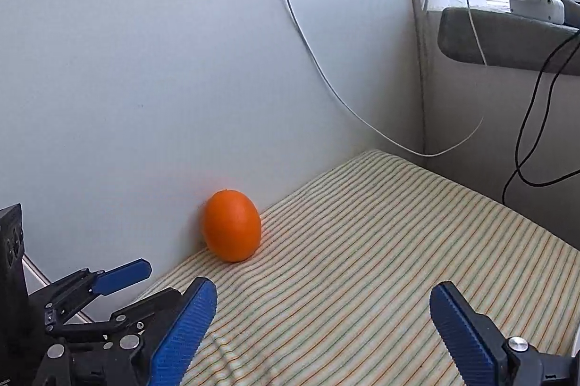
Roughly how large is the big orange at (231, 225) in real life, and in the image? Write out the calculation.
Physical size ≈ 7.5 cm
Endpoints: (231, 190), (231, 262)
Size in pixels = 262 - 190 = 72 px
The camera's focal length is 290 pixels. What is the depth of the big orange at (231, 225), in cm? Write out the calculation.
Depth = focal length · physical size / size in pixels = 290 · 7.5 / 72 = 30.2 cm
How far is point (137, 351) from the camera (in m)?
0.062
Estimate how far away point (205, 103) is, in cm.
26.5
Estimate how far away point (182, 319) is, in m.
0.079
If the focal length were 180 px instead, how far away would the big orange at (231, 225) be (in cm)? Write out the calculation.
Depth = focal length · physical size / size in pixels = 180 · 7.5 / 72 = 18.8 cm
